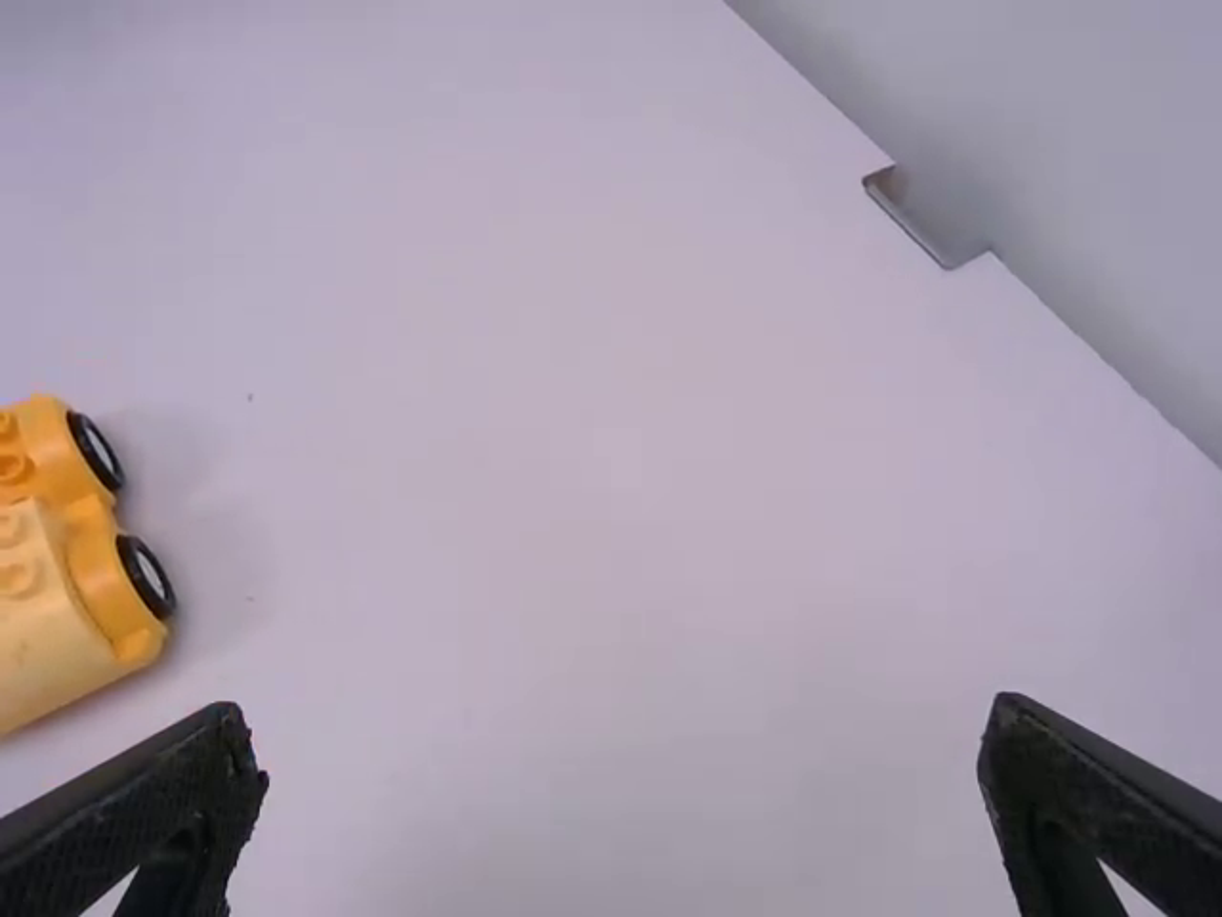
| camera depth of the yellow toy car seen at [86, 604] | 0.198 m |
